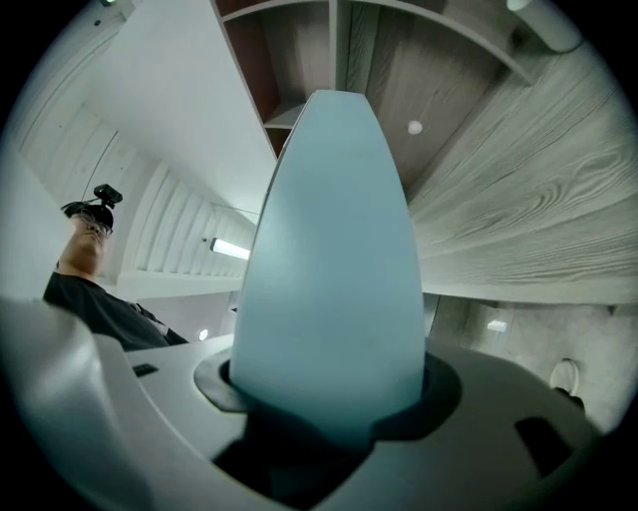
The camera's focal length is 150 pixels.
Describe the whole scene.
A large pale blue, tapered piece rises from the gripper in the middle of a fisheye view. Behind it are wood-grain shelves and panels, with a bright light on the left. A person in a dark top, wearing a cap with a black device on it, is at the left, and a light-coloured shoe is on the floor at the right.
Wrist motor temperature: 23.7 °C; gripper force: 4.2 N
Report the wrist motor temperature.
23.7 °C
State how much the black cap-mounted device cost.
I can't tell its price from the photo.
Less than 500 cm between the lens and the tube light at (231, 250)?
yes
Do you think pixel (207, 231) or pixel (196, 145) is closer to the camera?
pixel (196, 145)
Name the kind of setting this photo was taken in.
An indoor room with wooden shelving
